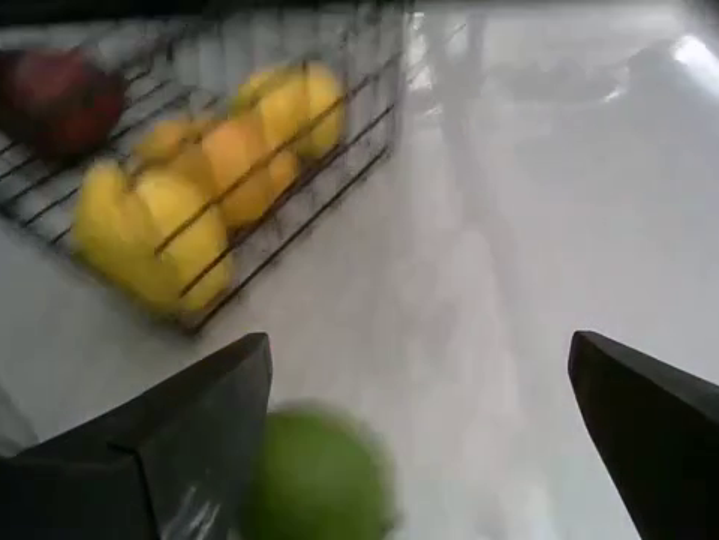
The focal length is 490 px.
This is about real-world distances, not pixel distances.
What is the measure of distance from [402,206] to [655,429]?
0.666 ft

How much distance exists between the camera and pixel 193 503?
72 mm

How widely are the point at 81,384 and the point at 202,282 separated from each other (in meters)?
0.070

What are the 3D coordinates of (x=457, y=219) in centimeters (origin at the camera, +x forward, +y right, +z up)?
(25.5, 5.2, 2.7)

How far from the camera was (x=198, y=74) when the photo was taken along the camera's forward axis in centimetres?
42.0

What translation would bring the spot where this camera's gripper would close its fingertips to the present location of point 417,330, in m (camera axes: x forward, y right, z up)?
(0.101, 0.011, -0.007)

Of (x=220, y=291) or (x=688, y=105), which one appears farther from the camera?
(x=688, y=105)

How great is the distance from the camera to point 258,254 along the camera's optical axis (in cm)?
25.6

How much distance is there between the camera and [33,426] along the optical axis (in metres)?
0.201

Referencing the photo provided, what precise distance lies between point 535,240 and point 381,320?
0.089 m

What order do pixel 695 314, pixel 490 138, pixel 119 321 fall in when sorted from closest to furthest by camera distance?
1. pixel 695 314
2. pixel 119 321
3. pixel 490 138

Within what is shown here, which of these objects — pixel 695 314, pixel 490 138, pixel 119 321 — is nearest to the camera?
pixel 695 314

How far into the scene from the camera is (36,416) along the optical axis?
0.670ft

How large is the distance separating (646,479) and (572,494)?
0.295ft

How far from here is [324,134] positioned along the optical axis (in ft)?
0.894

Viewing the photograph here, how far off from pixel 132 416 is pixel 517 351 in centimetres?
16.1

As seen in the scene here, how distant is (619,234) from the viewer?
23.4 centimetres

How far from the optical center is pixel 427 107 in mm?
338

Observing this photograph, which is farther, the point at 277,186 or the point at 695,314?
the point at 277,186

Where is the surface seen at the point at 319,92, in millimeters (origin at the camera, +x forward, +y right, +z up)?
(262, -21, 96)

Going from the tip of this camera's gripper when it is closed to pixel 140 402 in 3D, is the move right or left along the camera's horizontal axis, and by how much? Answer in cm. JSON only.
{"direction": "left", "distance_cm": 4.7}

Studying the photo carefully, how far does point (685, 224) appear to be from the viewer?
0.763 ft

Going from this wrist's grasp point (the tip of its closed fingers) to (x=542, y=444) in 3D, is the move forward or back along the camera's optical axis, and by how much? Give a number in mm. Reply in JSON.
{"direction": "forward", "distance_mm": 60}

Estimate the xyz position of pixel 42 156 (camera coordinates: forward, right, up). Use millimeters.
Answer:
(301, -195, 70)

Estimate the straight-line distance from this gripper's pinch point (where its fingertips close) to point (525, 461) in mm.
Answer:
86

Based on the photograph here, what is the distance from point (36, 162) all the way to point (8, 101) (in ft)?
0.224
